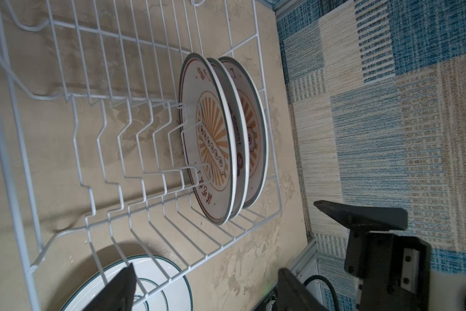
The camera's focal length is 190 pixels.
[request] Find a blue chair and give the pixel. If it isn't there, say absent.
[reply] absent
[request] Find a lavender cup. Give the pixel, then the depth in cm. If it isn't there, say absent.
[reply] absent
